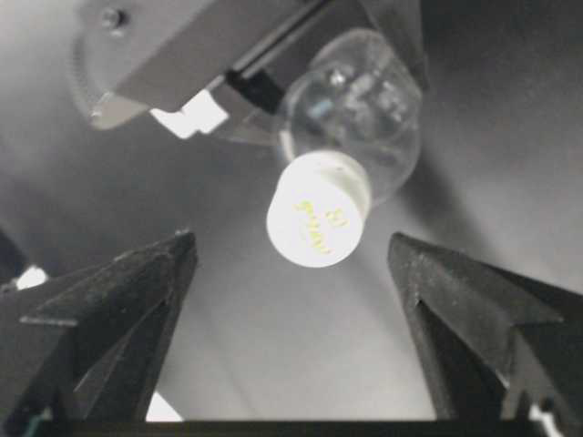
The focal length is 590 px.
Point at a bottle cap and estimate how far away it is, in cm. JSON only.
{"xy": [322, 198], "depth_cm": 18.8}
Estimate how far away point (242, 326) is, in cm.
48.3
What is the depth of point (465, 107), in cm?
35.9
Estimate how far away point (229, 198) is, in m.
0.431
